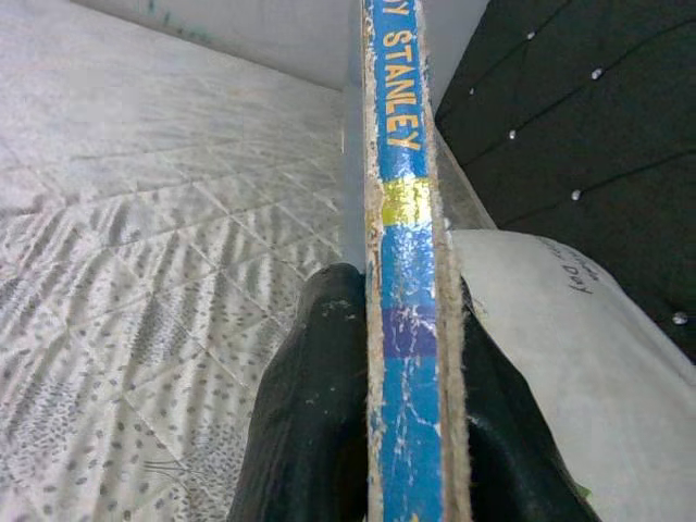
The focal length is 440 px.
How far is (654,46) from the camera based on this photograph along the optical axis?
0.701 metres

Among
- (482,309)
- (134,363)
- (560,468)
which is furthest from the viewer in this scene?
(482,309)

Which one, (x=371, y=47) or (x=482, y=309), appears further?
(x=482, y=309)

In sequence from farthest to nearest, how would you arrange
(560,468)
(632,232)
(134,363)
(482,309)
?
(632,232)
(482,309)
(134,363)
(560,468)

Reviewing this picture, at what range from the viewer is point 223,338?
51.8 cm

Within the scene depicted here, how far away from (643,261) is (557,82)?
0.426m

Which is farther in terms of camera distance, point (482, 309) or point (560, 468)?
point (482, 309)

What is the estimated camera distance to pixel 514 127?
977 mm

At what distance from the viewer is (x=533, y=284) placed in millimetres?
553

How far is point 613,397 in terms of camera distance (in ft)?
1.426

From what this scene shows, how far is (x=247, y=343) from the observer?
0.526 metres

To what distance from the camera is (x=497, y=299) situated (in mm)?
543

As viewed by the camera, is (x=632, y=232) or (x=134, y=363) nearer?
(x=134, y=363)

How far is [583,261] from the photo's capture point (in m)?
0.632

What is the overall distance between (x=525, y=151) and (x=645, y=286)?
0.398 meters

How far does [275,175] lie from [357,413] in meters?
0.792

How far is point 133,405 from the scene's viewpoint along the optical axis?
0.425 metres

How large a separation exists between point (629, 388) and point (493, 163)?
2.233 ft

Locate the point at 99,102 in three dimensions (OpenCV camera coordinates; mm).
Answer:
(-454, -285, 792)

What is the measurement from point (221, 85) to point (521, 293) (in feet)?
2.716

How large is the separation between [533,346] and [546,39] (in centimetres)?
75.1

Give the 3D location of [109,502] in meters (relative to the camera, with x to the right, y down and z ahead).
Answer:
(-0.199, 0.197, 0.362)

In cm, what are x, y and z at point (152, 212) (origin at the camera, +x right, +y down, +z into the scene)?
(-28.5, -6.9, 63.0)
